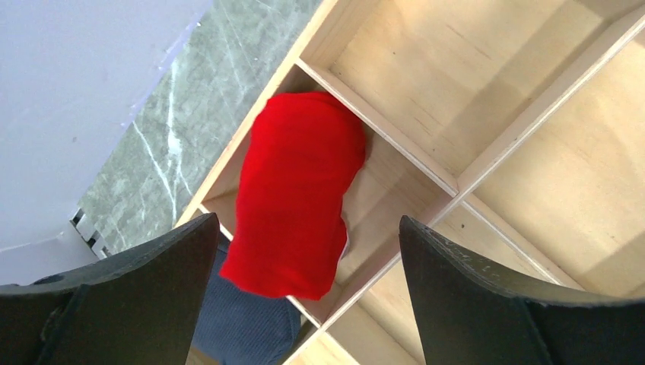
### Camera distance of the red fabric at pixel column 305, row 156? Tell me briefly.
Depth: 17.2 cm.

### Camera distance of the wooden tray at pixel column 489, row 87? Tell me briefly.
Depth: 18.4 cm.

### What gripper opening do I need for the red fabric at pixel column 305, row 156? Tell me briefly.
It measures about 5.7 cm.

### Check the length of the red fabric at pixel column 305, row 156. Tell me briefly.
It comes to about 11.0 cm.

